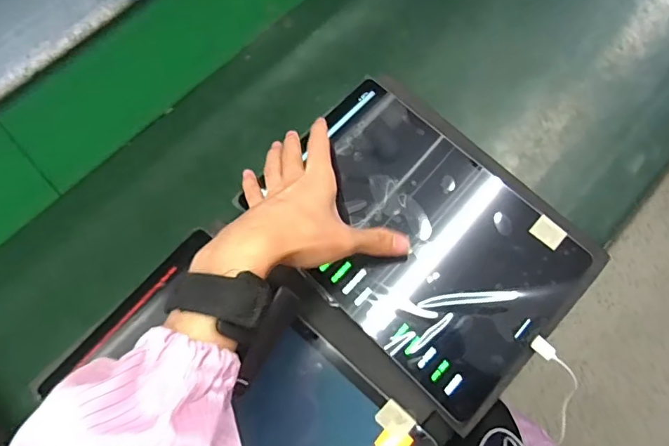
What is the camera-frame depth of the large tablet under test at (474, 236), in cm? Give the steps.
Opposite edges: (325, 116), (562, 319)
Physical size parallel to the image plane ≈ 26.1 cm
Size in pixels = √((562 − 325)² + (319 − 116)²) = 312 px
Focal length ≈ 460 px
Distance from the camera = focal length × physical size / size in pixels = 460 × 26.1 / 312 = 38.5 cm
